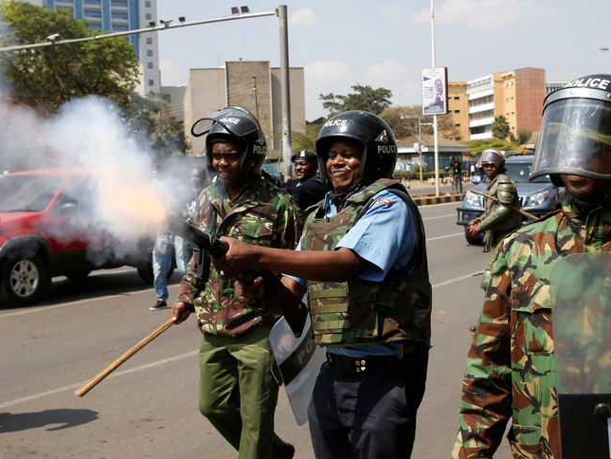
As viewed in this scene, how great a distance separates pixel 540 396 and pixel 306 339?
1.54m

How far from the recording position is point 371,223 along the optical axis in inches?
107

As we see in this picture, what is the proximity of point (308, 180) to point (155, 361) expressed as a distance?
2288mm

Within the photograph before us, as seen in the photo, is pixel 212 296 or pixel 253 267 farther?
pixel 212 296

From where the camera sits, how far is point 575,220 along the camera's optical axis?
79.4 inches

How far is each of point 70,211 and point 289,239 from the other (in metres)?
7.51

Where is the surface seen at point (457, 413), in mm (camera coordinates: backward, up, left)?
(-5439, -1261, -1037)

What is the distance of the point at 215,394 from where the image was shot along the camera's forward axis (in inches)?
149

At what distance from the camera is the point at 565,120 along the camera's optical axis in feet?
6.80

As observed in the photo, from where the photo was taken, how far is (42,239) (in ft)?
34.3

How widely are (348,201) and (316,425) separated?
0.82 meters

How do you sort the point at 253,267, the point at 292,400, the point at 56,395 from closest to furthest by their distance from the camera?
the point at 253,267 → the point at 292,400 → the point at 56,395

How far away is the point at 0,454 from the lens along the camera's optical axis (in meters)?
4.98

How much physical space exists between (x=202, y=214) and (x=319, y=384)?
138 centimetres

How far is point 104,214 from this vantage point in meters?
4.42

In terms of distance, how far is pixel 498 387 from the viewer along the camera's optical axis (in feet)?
7.01

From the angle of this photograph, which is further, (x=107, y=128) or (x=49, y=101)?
(x=49, y=101)

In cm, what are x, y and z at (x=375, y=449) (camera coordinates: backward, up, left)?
(-271, -75, -24)

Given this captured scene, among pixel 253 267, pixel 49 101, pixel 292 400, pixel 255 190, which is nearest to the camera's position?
pixel 253 267

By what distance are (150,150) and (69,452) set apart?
2980mm

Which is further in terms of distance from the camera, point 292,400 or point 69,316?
point 69,316

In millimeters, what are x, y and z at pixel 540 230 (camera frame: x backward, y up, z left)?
(-2057, -4, -608)

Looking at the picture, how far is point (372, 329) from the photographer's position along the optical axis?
2.75 meters
